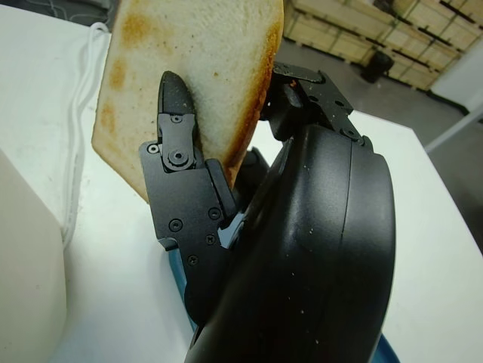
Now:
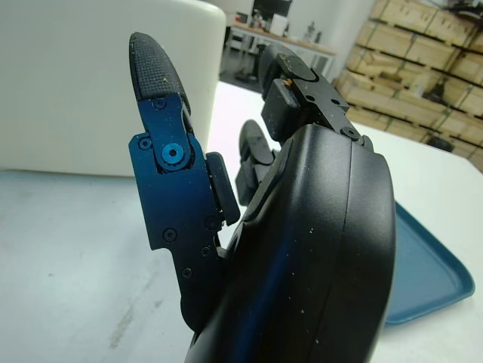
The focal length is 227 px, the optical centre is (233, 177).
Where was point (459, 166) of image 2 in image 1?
[402, 145]
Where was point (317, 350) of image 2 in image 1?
on the gripper
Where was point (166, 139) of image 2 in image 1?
moved
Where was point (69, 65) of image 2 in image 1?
out of view
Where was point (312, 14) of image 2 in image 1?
out of view
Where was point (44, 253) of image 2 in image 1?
out of view
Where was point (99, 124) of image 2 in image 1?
out of view
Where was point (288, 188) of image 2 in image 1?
on the gripper
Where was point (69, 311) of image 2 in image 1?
out of view
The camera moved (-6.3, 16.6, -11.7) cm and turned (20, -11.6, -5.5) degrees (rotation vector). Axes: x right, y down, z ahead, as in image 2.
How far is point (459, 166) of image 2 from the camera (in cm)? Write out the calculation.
Match in image 1: (402, 145)
Lens distortion: small
Without the rotation = (402, 145) rotated by (-20, 11.6, 5.5) degrees = (493, 250)
Shift in y = 250 − 166 = 84 px
Pixels from centre = 250 − 177 = 73 px
Depth = (focal length × move down − pixels from centre × move ahead) ÷ shift = (227 × 16.6 − 73 × (-11.7)) ÷ 84 = (3768.2 − (-854.1)) ÷ 84 = 4622.3 ÷ 84 = 55.0 cm
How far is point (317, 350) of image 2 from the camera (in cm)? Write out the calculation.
Match in image 1: it moves with the camera, so can't triangulate
Estimated depth ≈ 4.7 cm
